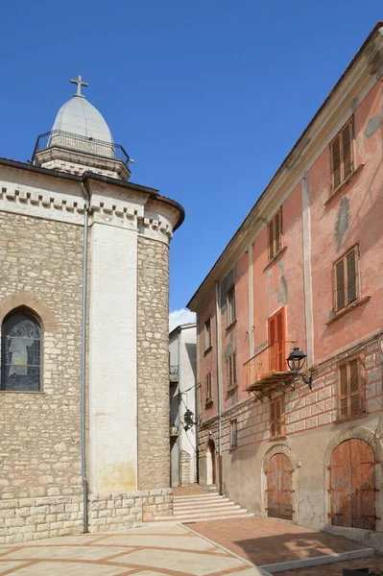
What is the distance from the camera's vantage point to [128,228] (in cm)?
1614

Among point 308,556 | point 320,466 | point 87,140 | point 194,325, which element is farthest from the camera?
point 194,325

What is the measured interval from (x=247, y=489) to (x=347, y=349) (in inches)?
299

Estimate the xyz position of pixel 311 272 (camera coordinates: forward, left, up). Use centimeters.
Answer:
(1438, -280, 37)

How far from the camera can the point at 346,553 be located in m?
10.5

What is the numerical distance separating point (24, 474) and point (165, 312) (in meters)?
5.52

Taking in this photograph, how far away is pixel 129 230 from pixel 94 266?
1400 mm

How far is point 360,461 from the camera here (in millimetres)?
11555

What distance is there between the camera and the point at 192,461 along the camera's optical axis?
1071 inches

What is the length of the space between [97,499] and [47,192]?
7.51 m

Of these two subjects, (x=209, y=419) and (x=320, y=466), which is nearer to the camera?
(x=320, y=466)

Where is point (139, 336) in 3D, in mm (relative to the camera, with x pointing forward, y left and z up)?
(15945, 1343, -1256)

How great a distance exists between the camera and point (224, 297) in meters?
22.1

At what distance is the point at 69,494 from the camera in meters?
14.0

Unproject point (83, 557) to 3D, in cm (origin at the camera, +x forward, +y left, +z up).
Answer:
(1119, 195, -490)

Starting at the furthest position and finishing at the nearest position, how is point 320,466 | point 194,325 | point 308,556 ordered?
point 194,325 → point 320,466 → point 308,556

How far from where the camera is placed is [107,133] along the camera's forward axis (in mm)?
22531

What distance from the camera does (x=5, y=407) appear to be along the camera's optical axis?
544 inches

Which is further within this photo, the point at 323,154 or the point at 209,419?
the point at 209,419

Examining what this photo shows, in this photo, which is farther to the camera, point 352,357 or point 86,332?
point 86,332

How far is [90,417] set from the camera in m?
14.6

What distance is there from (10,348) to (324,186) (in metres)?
8.19

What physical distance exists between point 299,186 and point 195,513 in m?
9.13
